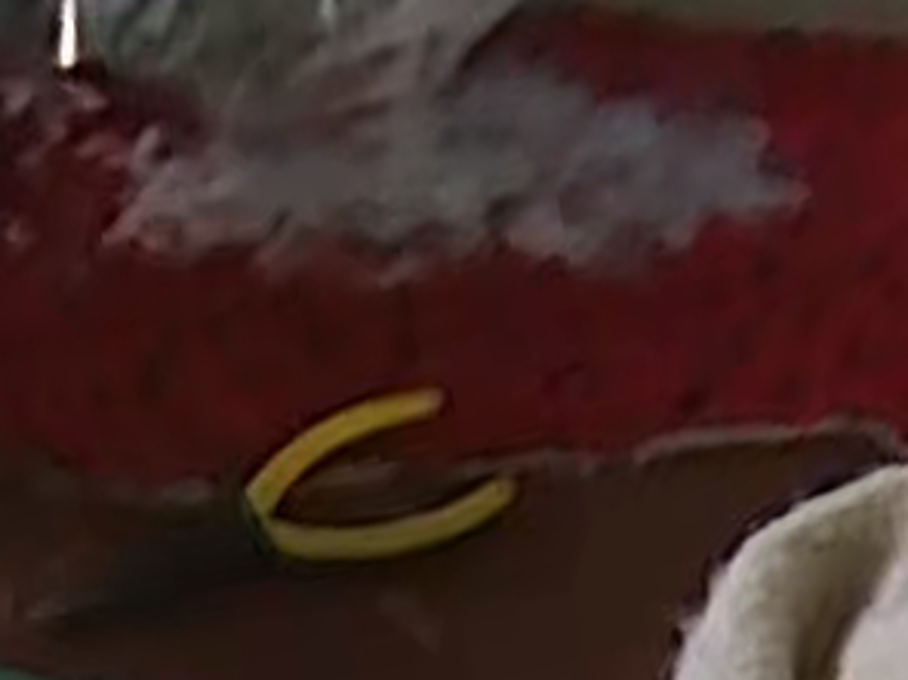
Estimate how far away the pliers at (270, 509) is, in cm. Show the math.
Opposite edges: (29, 615), (518, 491)
Actual size across the view ≈ 12.9 cm
Apparent size = √((518 - 29)² + (615 - 491)²) = 504 px
Focal length ≈ 2430 px
Depth = focal length × actual size / apparent size = 2430 × 12.9 / 504 = 62.2 cm
